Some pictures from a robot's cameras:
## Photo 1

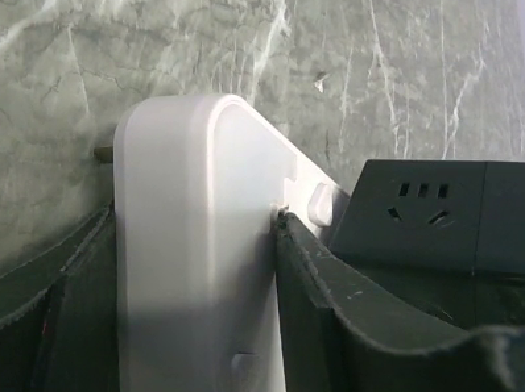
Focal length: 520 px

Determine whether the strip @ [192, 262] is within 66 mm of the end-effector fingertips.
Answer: yes
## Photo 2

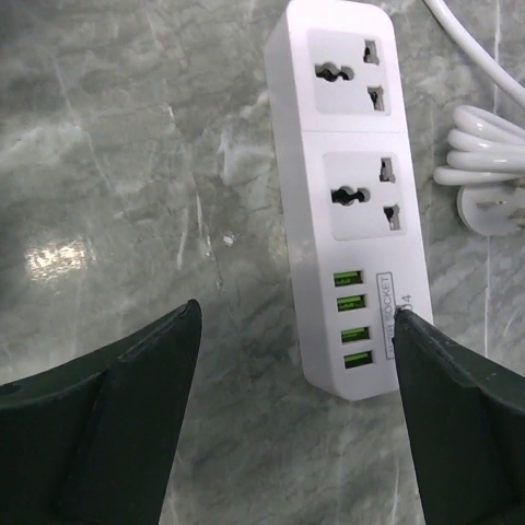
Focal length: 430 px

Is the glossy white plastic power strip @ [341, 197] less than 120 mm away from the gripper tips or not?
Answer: yes
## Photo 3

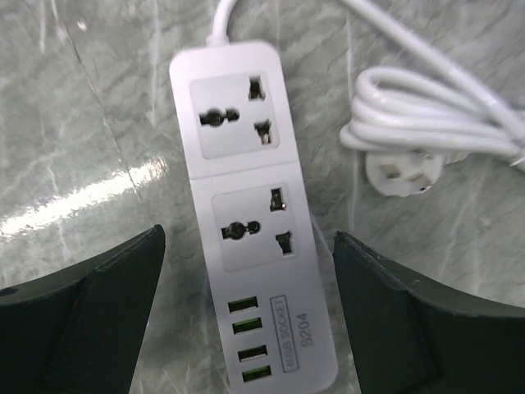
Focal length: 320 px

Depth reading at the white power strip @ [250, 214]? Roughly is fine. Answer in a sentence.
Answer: The camera is 139 mm from the white power strip @ [250, 214].
